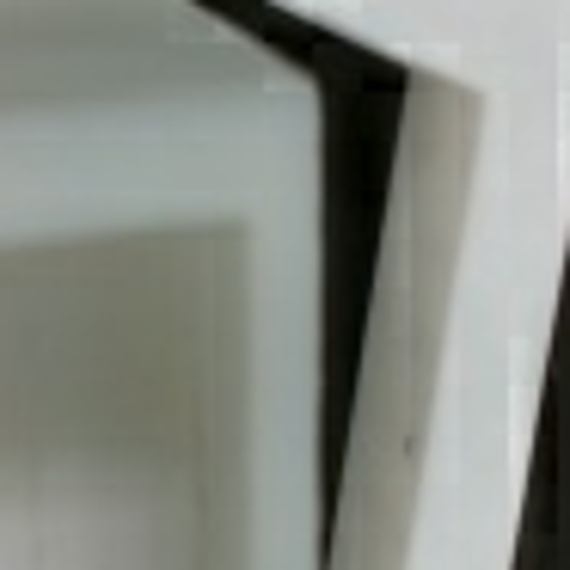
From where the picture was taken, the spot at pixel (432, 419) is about 6.9 in away.
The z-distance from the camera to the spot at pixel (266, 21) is 7.3 in.
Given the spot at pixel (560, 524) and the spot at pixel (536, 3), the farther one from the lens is the spot at pixel (560, 524).
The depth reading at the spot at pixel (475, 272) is 6.8 in.
